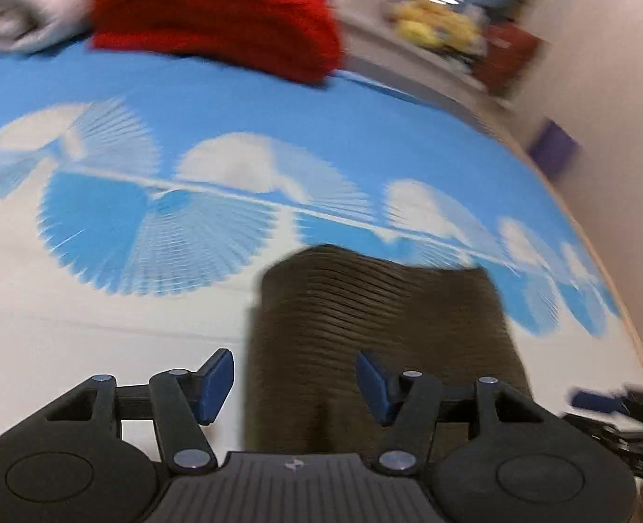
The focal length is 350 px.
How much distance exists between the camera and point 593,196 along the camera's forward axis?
1135 millimetres

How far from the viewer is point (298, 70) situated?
2.298 feet

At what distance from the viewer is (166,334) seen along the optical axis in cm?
26.4

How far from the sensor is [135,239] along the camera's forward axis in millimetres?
308

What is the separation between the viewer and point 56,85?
40.8 cm

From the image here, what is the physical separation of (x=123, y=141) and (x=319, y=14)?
0.484m

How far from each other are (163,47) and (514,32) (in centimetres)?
145.8

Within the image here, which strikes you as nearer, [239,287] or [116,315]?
[116,315]

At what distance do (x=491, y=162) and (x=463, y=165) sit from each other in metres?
0.205

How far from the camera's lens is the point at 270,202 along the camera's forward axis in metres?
0.424

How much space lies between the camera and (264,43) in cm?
62.7

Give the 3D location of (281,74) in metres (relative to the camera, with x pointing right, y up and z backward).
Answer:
(-0.084, 0.421, -0.705)

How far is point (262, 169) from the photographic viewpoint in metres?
0.460

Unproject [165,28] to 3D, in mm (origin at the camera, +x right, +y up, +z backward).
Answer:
(-313, 486, -550)

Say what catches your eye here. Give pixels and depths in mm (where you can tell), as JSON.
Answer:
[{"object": "purple box", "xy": [551, 146], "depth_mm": 1188}, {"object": "folded red garment", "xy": [213, 15], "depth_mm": 543}, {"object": "brown corduroy pants", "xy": [382, 325]}]

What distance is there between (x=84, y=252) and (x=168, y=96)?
0.349 meters

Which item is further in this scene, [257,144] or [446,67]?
[446,67]

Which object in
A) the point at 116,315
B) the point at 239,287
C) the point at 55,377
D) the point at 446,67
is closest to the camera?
the point at 55,377
